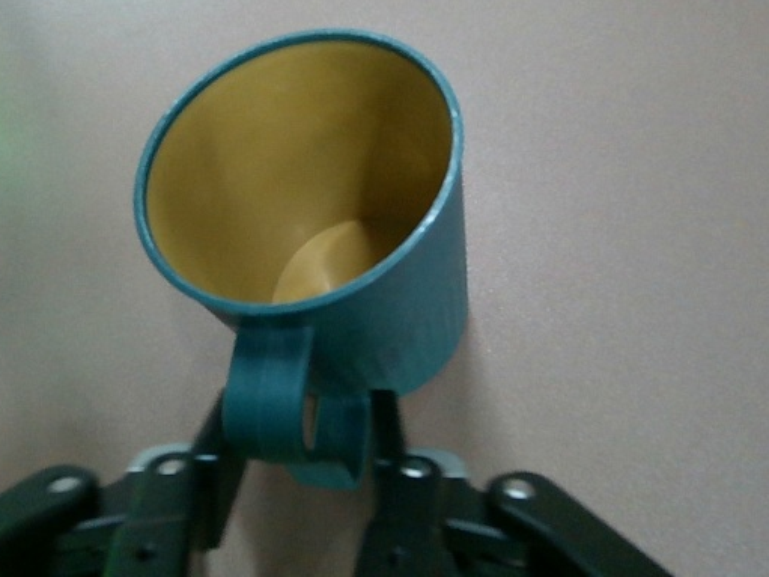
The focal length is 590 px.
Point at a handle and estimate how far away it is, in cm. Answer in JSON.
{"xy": [264, 404], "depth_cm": 12.0}
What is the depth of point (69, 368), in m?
0.236
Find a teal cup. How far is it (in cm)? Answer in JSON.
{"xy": [300, 184], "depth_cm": 21.3}
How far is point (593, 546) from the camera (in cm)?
9.4
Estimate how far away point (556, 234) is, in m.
0.221
